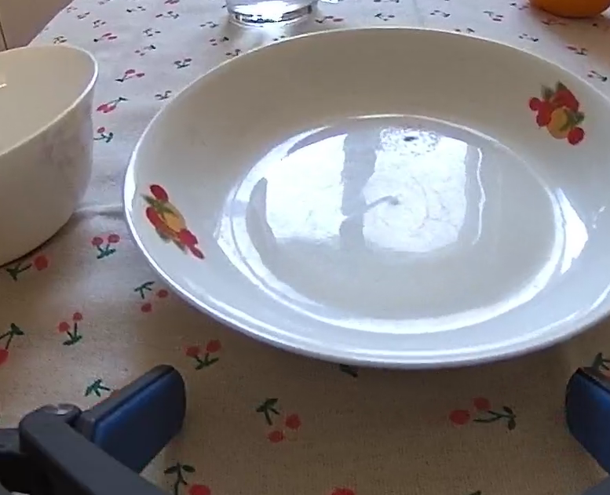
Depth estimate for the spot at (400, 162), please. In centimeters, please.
22.7 centimeters
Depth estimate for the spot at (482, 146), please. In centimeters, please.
23.3 centimeters
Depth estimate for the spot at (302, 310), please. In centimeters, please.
17.7 centimeters
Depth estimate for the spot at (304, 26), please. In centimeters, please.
34.9 centimeters
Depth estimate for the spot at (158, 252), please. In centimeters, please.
16.0 centimeters
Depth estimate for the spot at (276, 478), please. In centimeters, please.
14.1 centimeters
